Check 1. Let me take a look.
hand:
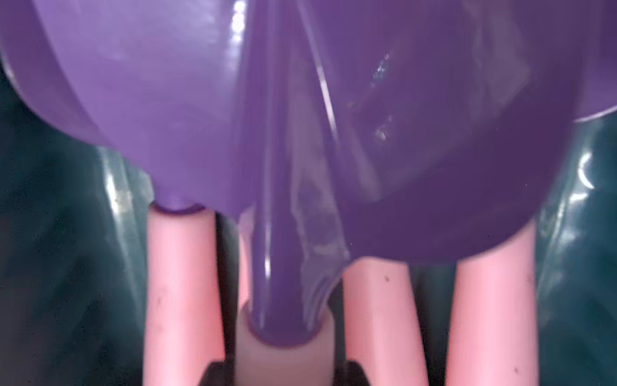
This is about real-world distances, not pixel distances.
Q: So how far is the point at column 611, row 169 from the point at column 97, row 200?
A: 13.9 centimeters
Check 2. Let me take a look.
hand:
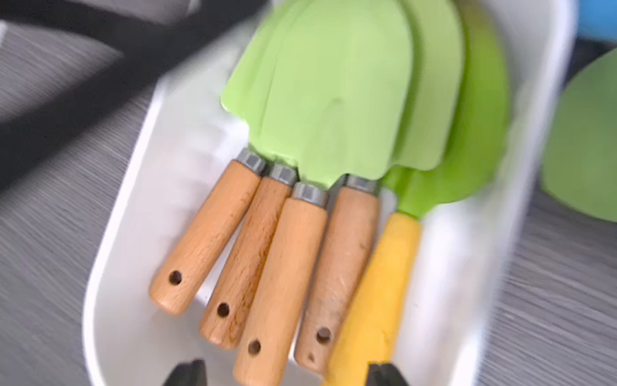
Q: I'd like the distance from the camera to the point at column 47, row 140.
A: 6.6 centimeters
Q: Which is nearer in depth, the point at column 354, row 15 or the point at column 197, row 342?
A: the point at column 354, row 15
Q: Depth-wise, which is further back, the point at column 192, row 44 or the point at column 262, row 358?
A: the point at column 262, row 358
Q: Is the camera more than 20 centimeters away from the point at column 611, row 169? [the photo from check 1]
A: no
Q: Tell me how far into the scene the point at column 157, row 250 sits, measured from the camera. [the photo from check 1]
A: 12.0 centimeters
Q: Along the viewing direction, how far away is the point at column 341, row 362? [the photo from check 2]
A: 20.2 centimeters
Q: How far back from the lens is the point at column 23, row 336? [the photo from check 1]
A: 11.2 centimeters
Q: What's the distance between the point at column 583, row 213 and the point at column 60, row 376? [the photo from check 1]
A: 14.7 centimeters
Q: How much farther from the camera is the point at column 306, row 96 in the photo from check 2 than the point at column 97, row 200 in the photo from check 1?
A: 10.0 centimeters
